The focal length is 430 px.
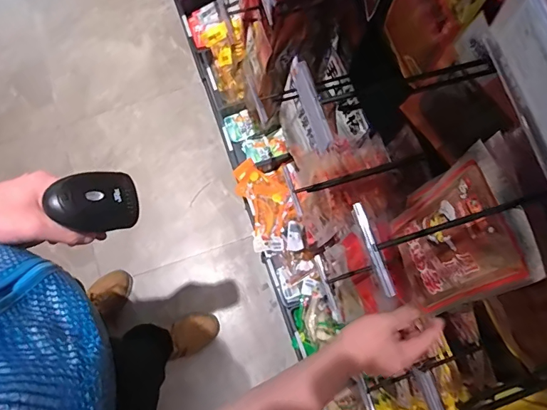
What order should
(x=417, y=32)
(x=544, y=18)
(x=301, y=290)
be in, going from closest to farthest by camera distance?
(x=544, y=18) < (x=417, y=32) < (x=301, y=290)

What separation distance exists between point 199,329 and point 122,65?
103.0 cm

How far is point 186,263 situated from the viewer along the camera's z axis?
4.697 ft

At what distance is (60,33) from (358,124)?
133.6cm

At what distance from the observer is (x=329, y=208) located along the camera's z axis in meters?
0.879

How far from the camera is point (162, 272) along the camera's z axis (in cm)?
142.4

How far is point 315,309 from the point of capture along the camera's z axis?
3.779 ft

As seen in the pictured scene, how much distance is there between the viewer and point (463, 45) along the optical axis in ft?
2.053

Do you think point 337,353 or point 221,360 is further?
point 221,360

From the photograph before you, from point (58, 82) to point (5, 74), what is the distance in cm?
20.9

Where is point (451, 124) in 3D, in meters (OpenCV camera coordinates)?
(0.305, -0.138, 0.744)

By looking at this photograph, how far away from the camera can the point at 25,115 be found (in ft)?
5.086

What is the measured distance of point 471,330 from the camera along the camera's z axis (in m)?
0.815

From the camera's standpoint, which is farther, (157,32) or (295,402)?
(157,32)

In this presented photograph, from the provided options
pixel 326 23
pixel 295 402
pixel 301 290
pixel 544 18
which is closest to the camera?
pixel 544 18

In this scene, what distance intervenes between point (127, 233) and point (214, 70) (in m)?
0.629

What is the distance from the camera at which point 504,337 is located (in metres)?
0.701

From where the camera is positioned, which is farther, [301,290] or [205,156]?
[205,156]

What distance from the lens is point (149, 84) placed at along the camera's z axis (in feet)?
5.222

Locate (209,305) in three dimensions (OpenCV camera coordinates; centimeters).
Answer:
(-20.6, 32.6, 137.4)

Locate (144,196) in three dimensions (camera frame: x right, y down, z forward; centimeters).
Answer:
(-44.6, -2.8, 147.0)

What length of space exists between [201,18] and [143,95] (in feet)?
1.147

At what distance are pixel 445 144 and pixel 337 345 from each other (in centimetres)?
45.3
